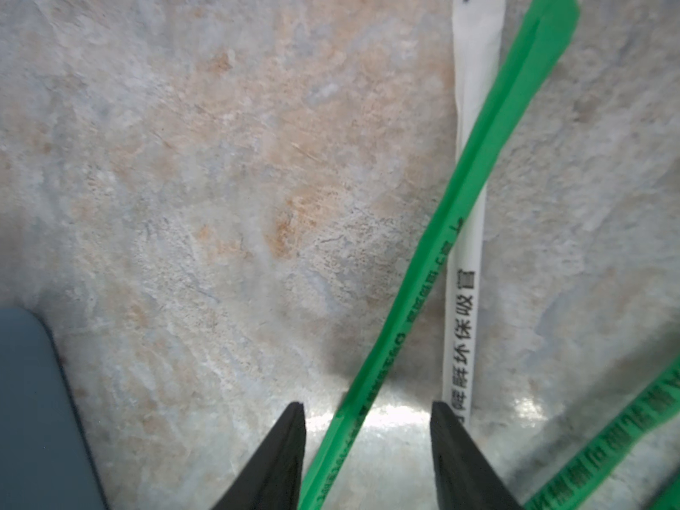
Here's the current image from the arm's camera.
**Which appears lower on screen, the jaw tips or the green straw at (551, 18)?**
In the photo, the jaw tips appear lower than the green straw at (551, 18).

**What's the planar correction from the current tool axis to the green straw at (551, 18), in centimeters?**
The gripper should go 4.5 centimeters right and 10.6 centimeters up.

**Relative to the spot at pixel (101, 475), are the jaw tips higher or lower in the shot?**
The jaw tips are higher in the shot.

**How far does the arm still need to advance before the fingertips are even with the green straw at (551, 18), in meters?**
About 0.030 meters along the axis.

